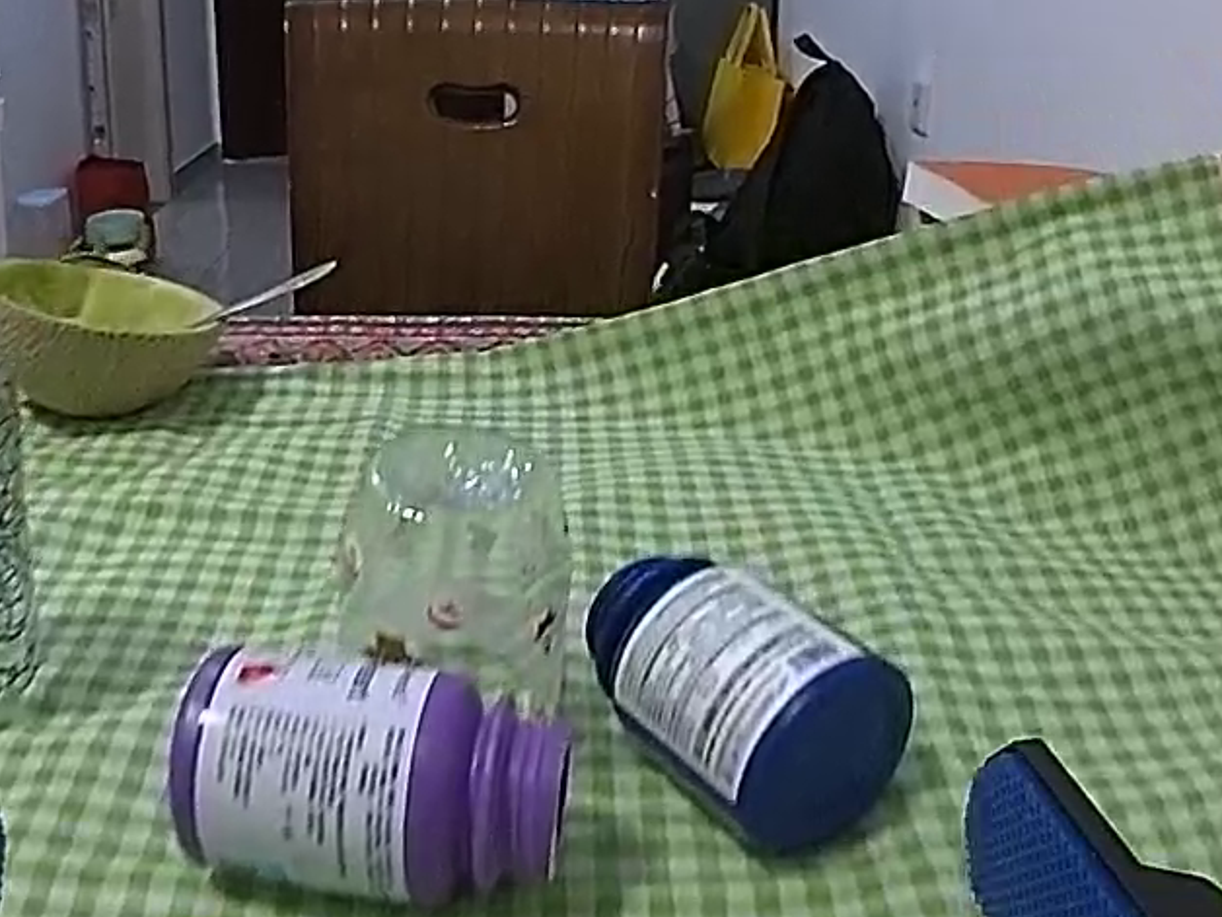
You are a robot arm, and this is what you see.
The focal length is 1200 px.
Question: If the blue bottle at [759, 701] is dragged toward the purple bottle at [359, 779], which side of the blue bottle at [759, 701] trails, right or left?
Answer: right

Question: If the arm on the image's right takes whichever of the two is further right, which does it take, the purple bottle at [359, 779] or the blue bottle at [759, 701]?
Answer: the blue bottle

